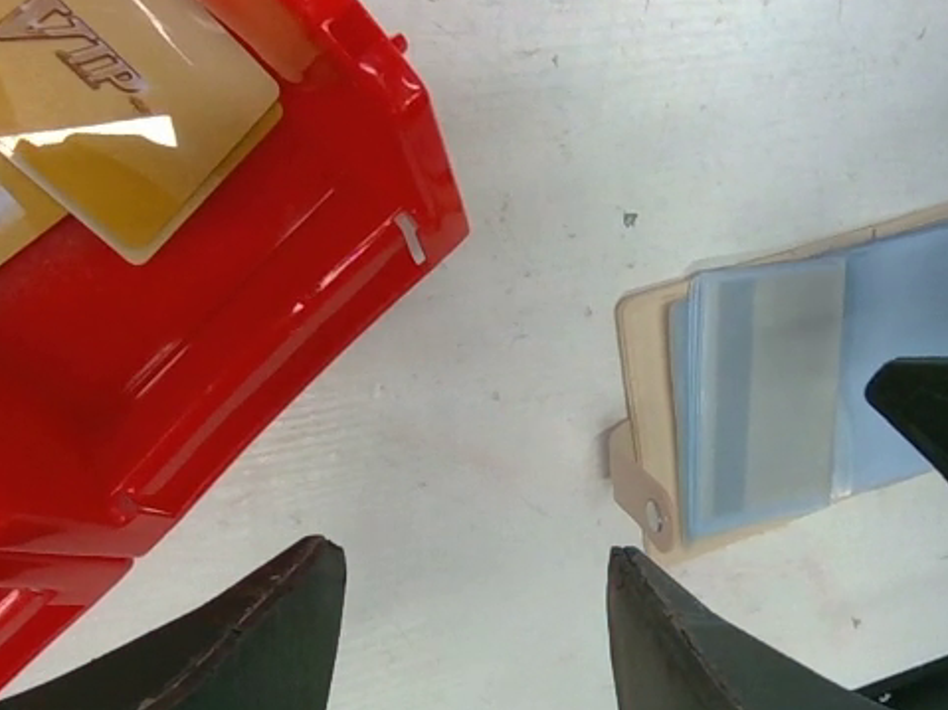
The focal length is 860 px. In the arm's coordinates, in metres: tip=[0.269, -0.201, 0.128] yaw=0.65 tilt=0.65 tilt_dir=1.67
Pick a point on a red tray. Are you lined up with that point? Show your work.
Red tray: pixel (0, 432)
Spot straight below the gripper: (336, 393)
Gap right in the image ≈ -0.081 m
Gap up in the image ≈ 0.010 m (as if seen from straight overhead; perspective puts the point's pixel below the landing spot)
Image right, in the arm's axes = (cos(yaw), sin(yaw)) = (cos(0.65), sin(0.65)) = (0.796, 0.605)
Image up, in the arm's axes = (-sin(yaw), cos(yaw)) = (-0.605, 0.796)
Move = gap right · image right + gap up · image up = -0.081 · (0.796, 0.605) + 0.010 · (-0.605, 0.796) = (-0.071, -0.041) m
Goal = tip + move = (0.269, -0.201) + (-0.071, -0.041) = (0.198, -0.242) m
Length of the move = √((-0.071)² + (-0.041)²) = 0.082 m
Lined up (within 0.02 m)? 0.082 ≥ 0.02, so no
